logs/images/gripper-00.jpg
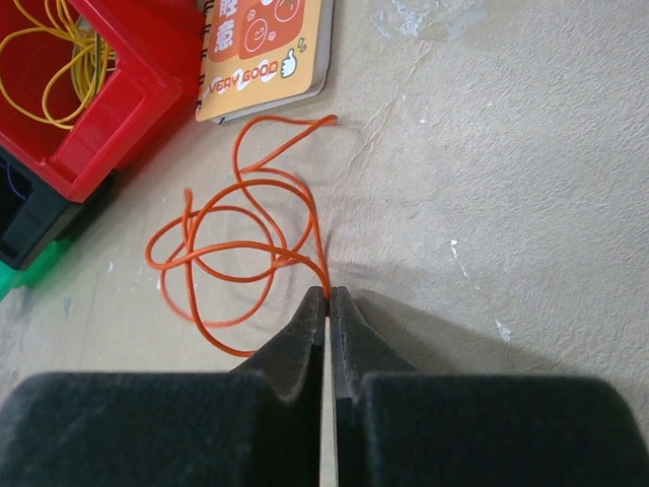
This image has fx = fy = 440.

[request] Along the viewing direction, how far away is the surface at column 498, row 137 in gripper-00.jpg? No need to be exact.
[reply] 12 centimeters
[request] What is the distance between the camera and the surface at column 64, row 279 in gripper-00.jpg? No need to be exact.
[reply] 36 centimeters
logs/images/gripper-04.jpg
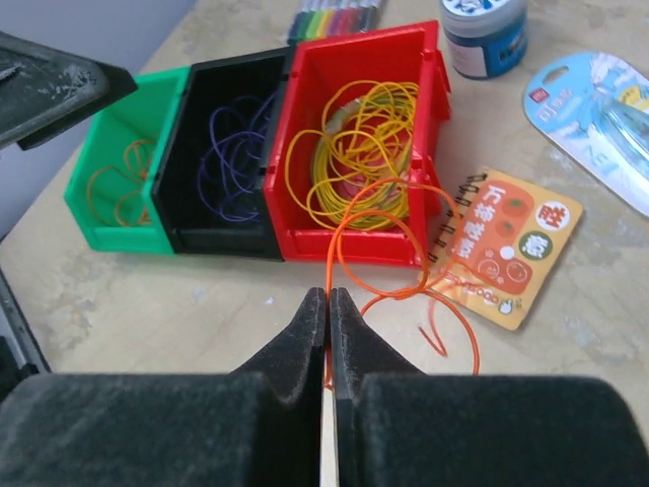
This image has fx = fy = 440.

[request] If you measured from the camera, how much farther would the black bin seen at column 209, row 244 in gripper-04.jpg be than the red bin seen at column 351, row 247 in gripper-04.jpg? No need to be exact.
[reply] 6 centimeters
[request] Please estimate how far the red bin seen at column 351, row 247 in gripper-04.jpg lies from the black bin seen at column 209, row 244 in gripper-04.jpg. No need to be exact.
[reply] 14 centimeters
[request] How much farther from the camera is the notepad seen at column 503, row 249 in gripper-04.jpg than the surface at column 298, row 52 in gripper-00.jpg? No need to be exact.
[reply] 14 centimeters
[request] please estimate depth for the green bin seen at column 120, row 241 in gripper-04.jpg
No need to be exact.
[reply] 45 centimeters
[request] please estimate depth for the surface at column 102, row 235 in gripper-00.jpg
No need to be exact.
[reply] 31 centimeters
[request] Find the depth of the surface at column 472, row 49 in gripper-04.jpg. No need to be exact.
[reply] 35 centimeters
